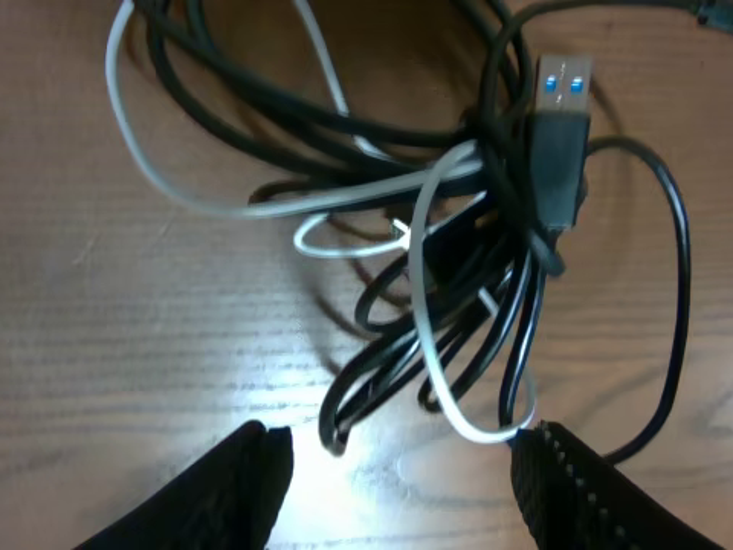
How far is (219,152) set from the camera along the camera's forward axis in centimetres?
18.4

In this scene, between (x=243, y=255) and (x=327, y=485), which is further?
(x=327, y=485)

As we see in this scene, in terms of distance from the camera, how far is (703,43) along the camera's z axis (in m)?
0.210

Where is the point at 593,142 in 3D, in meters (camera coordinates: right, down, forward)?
(0.099, -0.058, 0.208)

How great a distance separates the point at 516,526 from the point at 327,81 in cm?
24.6

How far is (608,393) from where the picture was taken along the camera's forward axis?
254 mm

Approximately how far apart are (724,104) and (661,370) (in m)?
0.138

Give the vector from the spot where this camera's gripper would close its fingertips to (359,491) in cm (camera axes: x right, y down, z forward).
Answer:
(-0.9, 7.0, 14.4)

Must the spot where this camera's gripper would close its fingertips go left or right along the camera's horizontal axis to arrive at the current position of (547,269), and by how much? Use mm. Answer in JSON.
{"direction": "right", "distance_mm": 38}

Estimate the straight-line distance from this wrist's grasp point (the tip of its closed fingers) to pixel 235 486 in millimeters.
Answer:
31

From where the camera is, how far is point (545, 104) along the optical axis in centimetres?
11.2

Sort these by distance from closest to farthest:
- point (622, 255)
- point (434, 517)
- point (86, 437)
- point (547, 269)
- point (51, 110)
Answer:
point (547, 269) → point (51, 110) → point (86, 437) → point (622, 255) → point (434, 517)

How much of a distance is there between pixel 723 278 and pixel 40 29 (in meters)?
0.315

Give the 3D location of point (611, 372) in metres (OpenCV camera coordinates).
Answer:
(0.128, 0.051, 0.250)

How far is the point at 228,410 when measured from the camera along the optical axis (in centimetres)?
21.3

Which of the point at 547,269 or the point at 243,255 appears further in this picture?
the point at 243,255

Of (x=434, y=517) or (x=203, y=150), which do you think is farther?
(x=434, y=517)

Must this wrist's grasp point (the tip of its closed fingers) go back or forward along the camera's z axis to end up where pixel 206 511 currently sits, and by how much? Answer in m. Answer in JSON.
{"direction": "back", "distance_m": 0.026}

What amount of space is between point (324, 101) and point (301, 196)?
36mm

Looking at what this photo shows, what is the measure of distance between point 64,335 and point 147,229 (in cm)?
5.1

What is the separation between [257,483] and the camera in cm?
8.9

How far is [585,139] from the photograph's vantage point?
0.373 feet

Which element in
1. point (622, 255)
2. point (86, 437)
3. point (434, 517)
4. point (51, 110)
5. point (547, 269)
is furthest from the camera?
point (434, 517)

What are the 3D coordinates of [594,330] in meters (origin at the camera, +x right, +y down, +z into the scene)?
(0.115, 0.028, 0.241)

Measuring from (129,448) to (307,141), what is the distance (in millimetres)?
144

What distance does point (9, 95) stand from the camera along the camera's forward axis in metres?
0.167

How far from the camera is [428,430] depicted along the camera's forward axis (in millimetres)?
237
